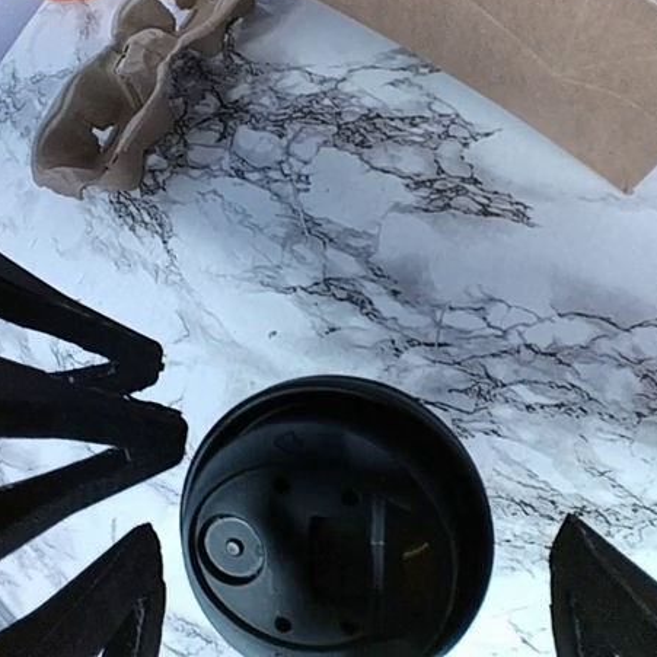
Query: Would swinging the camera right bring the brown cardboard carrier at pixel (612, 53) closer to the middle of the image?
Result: yes
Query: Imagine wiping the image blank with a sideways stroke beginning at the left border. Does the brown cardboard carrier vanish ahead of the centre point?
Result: no
